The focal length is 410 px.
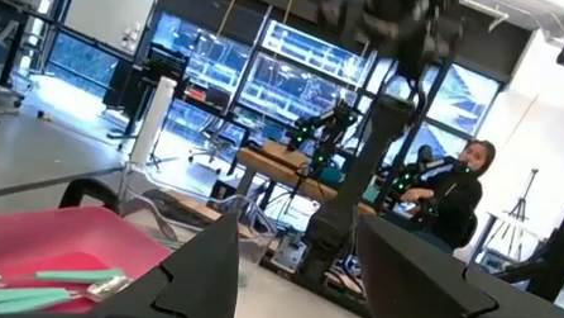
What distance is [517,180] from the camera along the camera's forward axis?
4.076 m

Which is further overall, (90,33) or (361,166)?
(90,33)

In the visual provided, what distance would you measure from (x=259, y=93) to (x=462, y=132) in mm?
2208

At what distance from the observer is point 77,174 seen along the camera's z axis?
292.3 cm

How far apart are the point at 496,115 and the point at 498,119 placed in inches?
1.79

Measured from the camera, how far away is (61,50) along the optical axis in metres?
4.402

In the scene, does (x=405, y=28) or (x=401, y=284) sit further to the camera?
(x=405, y=28)

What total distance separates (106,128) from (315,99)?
2215mm

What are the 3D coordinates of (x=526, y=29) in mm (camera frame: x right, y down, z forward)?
(2530, -1337, 4356)

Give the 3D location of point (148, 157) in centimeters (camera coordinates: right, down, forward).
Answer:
(-121.9, -1.1, 367.5)

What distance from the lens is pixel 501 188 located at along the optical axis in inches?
161.94

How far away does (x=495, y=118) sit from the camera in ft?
13.991

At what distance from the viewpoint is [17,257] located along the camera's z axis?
0.462 meters

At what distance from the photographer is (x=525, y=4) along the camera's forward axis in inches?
158.33

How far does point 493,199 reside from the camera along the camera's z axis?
4.112m

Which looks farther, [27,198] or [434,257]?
[27,198]

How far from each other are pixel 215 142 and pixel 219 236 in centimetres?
398.9
